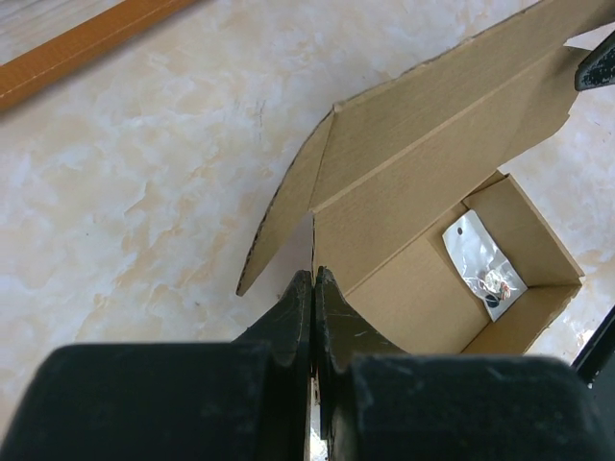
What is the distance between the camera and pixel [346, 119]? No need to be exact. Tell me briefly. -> Roughly 0.11m from the viewpoint.
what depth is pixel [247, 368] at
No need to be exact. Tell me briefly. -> It's roughly 0.03m from the lens.
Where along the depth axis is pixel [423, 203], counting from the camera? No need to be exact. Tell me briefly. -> About 0.20m.
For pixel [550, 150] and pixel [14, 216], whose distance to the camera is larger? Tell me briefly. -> pixel [550, 150]
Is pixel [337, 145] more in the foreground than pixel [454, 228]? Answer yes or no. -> Yes
